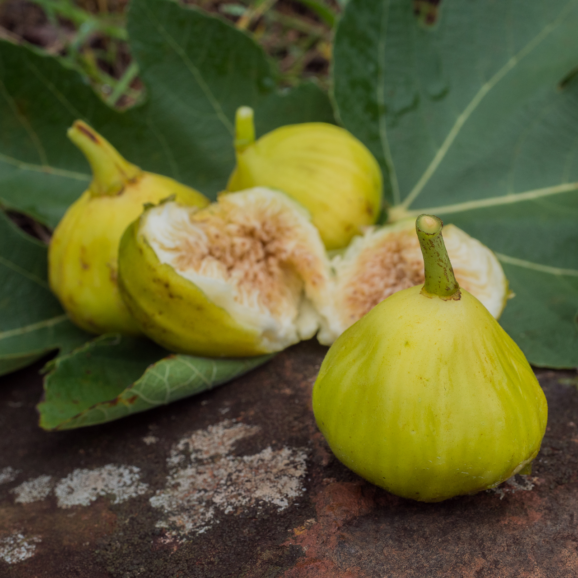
Please work out how wide the fig half at pixel <226, 276> is. about 5.4 centimetres
Teleop here, how wide is the fig with long stem at pixel <431, 390> so I can set the jaws? about 4.4 centimetres
what is distance of the green leaf at pixel <126, 381> to the camera about 25.2 centimetres
what depth is the fig with long stem at pixel <431, 390> at about 18.7 centimetres
